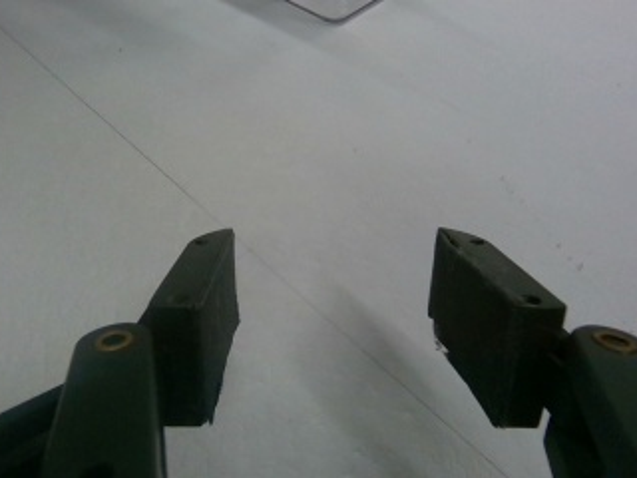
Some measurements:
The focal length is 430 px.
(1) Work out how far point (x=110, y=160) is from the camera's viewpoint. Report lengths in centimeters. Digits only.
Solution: 17
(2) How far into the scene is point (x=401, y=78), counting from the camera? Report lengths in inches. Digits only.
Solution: 8
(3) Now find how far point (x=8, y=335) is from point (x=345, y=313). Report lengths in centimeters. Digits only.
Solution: 10
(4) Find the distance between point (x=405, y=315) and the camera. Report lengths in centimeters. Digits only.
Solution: 13
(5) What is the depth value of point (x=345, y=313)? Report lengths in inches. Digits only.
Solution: 5
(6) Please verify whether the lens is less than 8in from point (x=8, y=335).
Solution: yes
